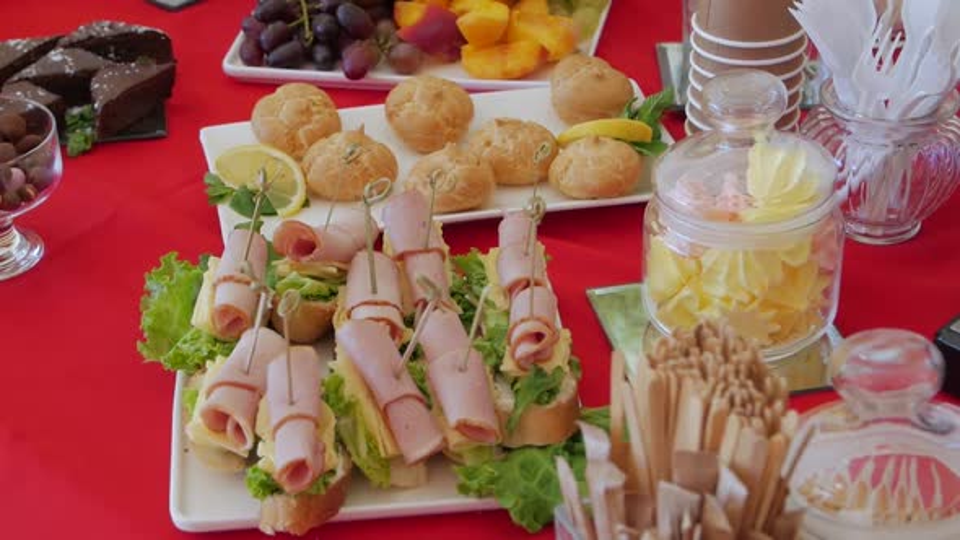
<question>Which object lies further away from the lens, the sliced ham roll seen at 295,418 or the white rectangular platter seen at 405,158? Use a full sentence.</question>
<answer>Out of the sliced ham roll seen at 295,418 and the white rectangular platter seen at 405,158, the one further from the camera is the white rectangular platter.</answer>
<question>Not the pixel distance, the real one: how far is the white rectangular platter seen at 405,158 from the sliced ham roll seen at 295,418? Use a full sentence.</question>
<answer>The direct distance between the white rectangular platter seen at 405,158 and the sliced ham roll seen at 295,418 works out to 1.3 ft.</answer>
<question>Distance of the jar lid seen at 746,160 relative to the sandwich on skewer seen at 296,448? Use a full sentence.</question>
<answer>Measured in 3D, the distance from the sandwich on skewer seen at 296,448 to the jar lid seen at 746,160 is 1.0 ft.</answer>
<question>is the sandwich on skewer seen at 296,448 closer than 2 ft to the camera
Answer yes or no.</question>
<answer>no</answer>
<question>Distance of the jar lid seen at 746,160 from the lens? Use a full sentence.</question>
<answer>Along the camera's viewing axis, the jar lid seen at 746,160 is 3.7 ft out.</answer>
